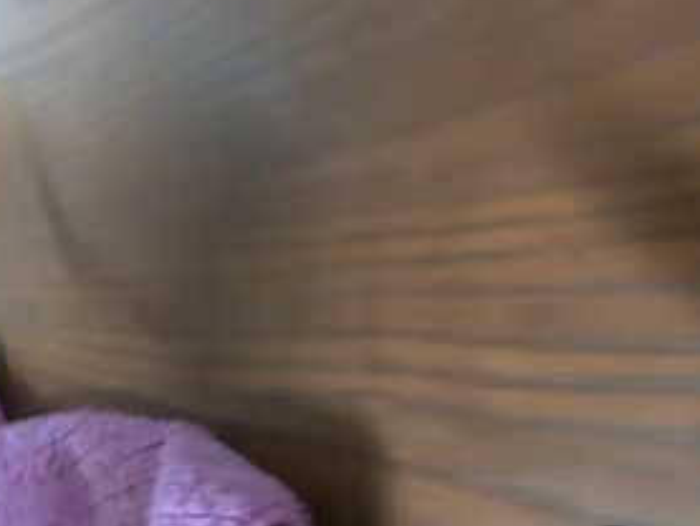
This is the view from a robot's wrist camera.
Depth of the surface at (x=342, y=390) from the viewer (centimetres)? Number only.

16.6

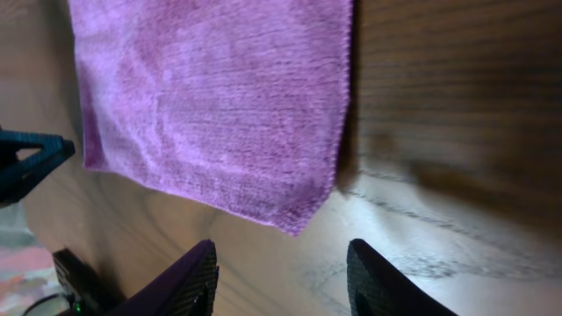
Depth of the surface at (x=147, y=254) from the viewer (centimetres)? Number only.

28.4

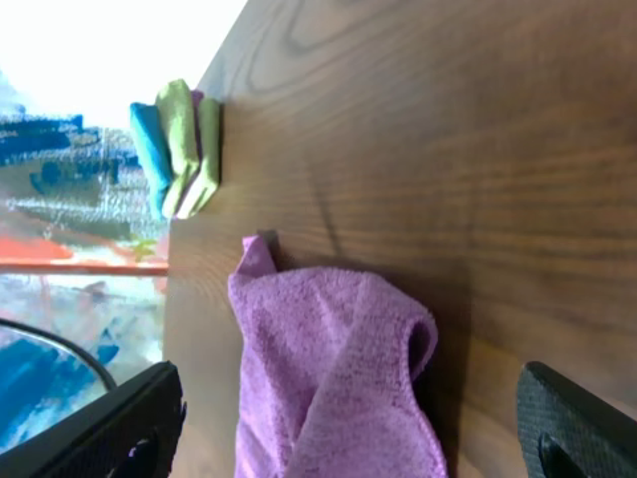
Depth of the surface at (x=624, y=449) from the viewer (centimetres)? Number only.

5.8

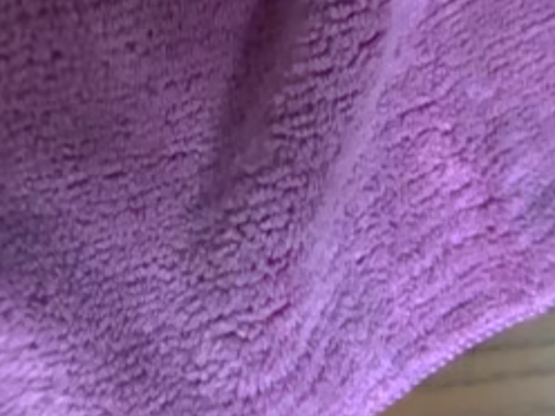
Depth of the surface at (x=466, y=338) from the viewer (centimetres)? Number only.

18.3

